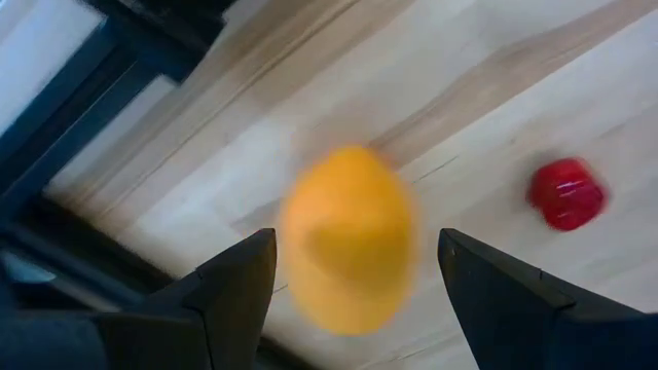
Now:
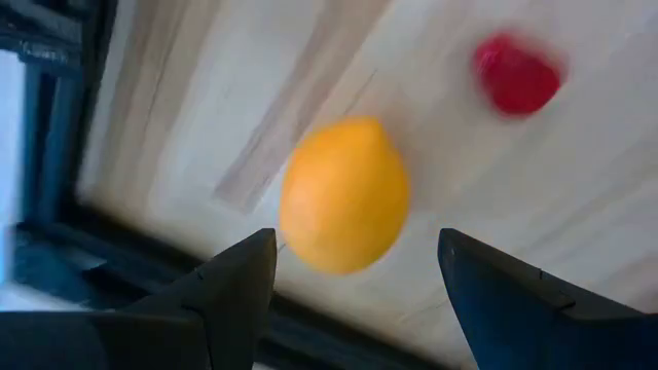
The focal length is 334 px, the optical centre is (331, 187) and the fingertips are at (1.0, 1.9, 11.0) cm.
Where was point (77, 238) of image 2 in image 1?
[29, 242]
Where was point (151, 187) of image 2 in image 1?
[154, 206]
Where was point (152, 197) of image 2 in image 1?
[151, 215]
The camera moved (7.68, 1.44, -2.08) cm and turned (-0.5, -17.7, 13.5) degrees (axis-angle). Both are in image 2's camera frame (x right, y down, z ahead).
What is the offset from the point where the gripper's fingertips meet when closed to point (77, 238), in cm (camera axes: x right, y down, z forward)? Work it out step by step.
Same point in image 1: (29, 242)
Lens distortion: small
With the camera's turn undone = (29, 242) rotated by (0.5, 17.7, -13.5) degrees = (195, 275)
Disparity in x = 195 - 77 = 118 px
Pixels from centre = 195 - 331 = -136 px
Depth = (focal length * move right - pixels from centre * move ahead) / disparity = (334 * 7.68 - (-136) * (-2.08)) / 118 = (2565.12 - 282.88) / 118 = 2282.24 / 118 = 19.3 cm
Right of the camera ≈ -14.8 cm
Down from the camera ≈ 3.0 cm
From the fingertips = (right, down, depth) - fingertips = (-14.8, 3.0, 19.3) - (1.0, 1.9, 11.0) = (-15.8, 1.1, 8.3) cm
Between the fingers? no
